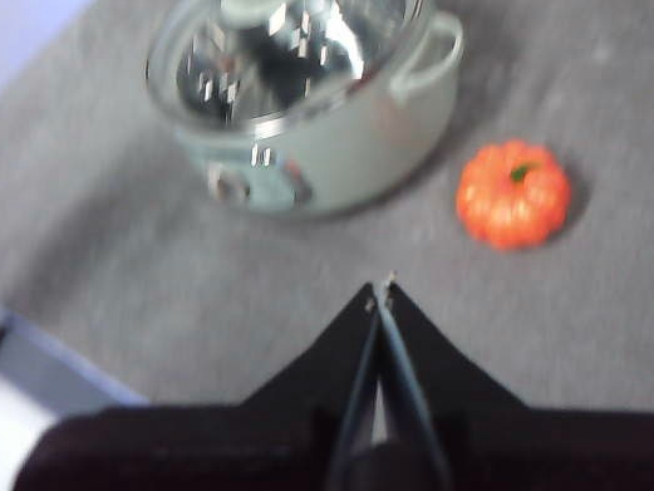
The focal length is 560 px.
Input: Which side of the gripper, right or left, faces away from the lid in the camera image?
Output: right
Input: If a tape measure were stretched from the lid to the orange pumpkin, which way would it unroll in the image, right or left?
Output: right
Input: Suppose the gripper picks items starting from the bottom of the frame and working up. Which of the lid or the orange pumpkin does it pick first?
Output: the orange pumpkin
Input: On a round trip from its current spot to the orange pumpkin and back, does the gripper's return leg head left in the camera view?
Output: yes
